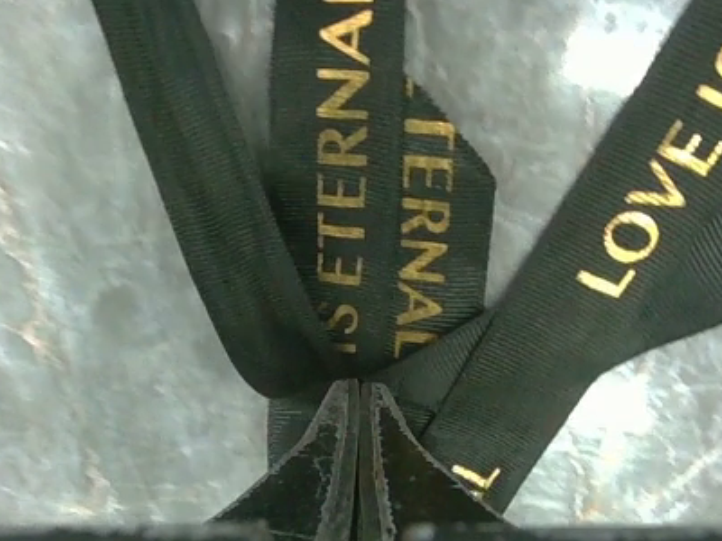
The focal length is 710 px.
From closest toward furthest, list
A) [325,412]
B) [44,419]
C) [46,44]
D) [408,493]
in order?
[408,493] < [325,412] < [46,44] < [44,419]

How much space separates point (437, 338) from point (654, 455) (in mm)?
54

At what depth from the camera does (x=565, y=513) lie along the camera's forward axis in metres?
0.158

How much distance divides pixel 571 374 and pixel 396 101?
0.065 metres

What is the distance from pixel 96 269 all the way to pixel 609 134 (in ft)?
0.362

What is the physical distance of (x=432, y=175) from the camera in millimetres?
137

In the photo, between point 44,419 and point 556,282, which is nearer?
point 556,282

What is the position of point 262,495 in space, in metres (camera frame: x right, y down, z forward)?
(-0.012, 0.028, 0.087)

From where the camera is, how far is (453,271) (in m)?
0.143

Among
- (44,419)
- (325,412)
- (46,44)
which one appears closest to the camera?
(325,412)

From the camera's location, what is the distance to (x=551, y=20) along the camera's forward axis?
0.416 ft

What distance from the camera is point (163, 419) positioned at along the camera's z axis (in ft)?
0.546

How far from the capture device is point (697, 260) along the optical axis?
5.28 inches

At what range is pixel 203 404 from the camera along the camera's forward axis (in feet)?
0.536

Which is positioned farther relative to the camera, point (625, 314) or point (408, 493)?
point (625, 314)

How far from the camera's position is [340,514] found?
0.079 metres

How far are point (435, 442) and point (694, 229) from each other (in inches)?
2.67

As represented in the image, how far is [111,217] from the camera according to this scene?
0.152 meters

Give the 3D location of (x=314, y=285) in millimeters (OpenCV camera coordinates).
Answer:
(-9, 3, 146)

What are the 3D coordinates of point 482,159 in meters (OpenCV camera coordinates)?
(0.023, -0.021, 0.136)

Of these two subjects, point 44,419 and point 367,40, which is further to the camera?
point 44,419

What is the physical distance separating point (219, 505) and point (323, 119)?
0.098 meters

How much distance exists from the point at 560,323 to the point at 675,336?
0.077ft
